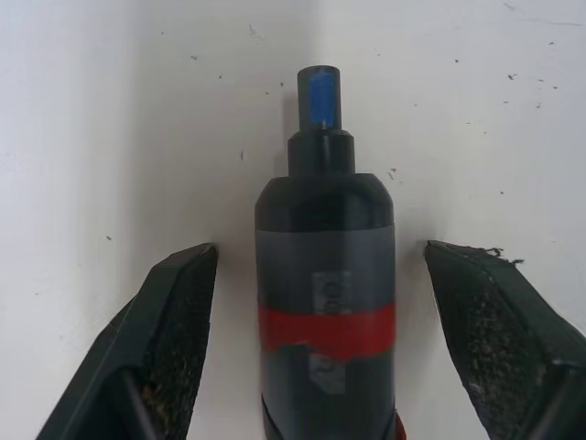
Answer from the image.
what depth is the surface at column 28, row 262 at
(in mm) -> 104 mm
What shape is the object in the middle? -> It is roughly a cylinder that steps down to a narrow tip, like a bottle with a neck.
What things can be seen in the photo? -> A dark bottle-like object with a red band, two black gripper fingers and a pale surface with dark specks are in view.
Determine the distance from the point near column 326, row 302 to the surface at column 28, row 262. (in mm) -> 88 mm
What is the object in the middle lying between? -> the two gripper fingers
distance from camera to the point near column 326, row 302 in mm? -> 77 mm
Tell me the distance from the viewpoint to the surface at column 454, row 90. (in mm) -> 103 mm
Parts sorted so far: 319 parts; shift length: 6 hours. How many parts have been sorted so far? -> So far, 319 parts have been sorted.
